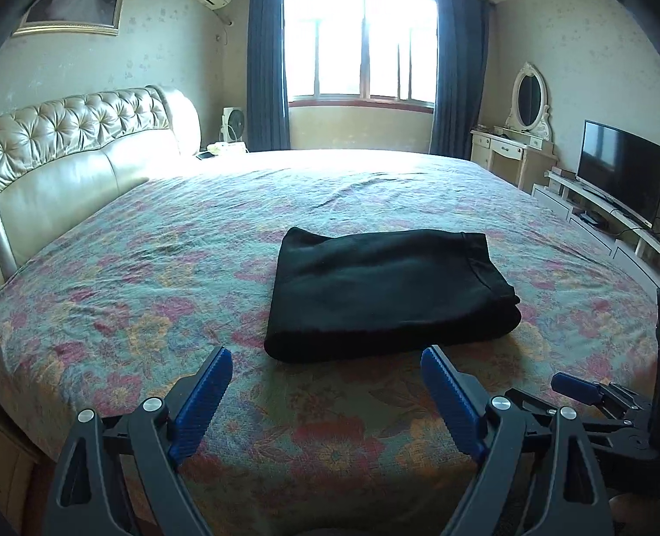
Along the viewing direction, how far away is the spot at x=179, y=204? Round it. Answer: approximately 0.72 meters
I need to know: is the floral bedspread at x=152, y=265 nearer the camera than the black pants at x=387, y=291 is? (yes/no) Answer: no
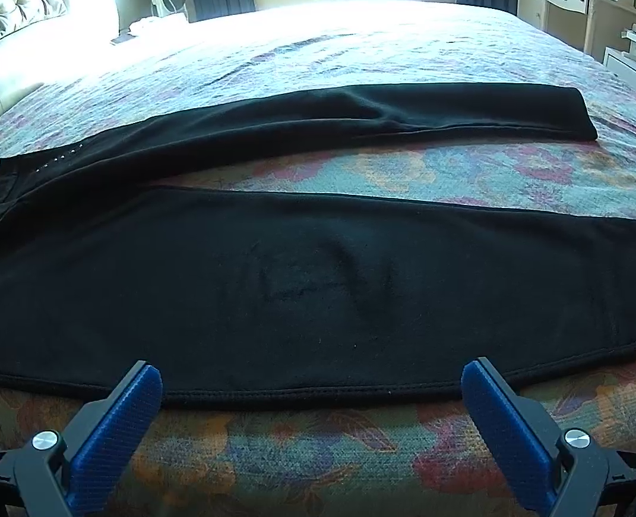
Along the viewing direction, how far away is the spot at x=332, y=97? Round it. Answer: approximately 0.39 meters
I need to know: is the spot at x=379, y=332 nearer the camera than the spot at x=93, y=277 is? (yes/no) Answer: yes
